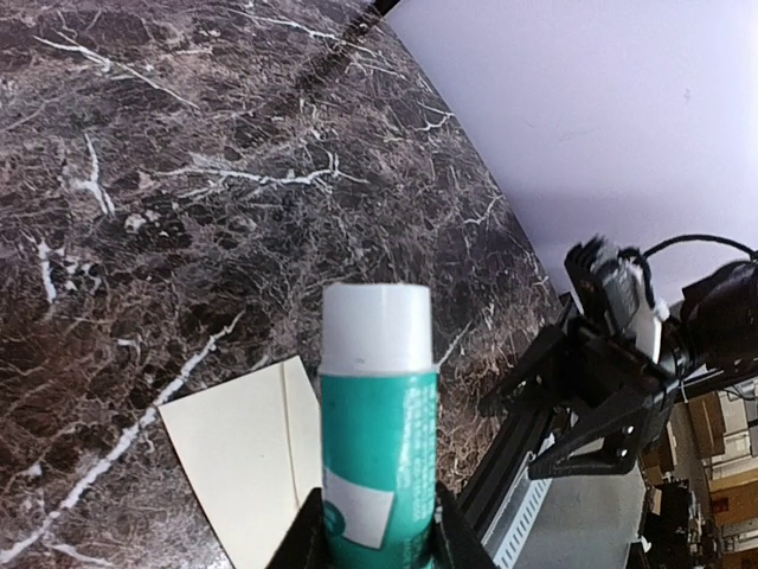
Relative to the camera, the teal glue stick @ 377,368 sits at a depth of 0.07 metres.
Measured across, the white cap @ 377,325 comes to 0.02 metres.
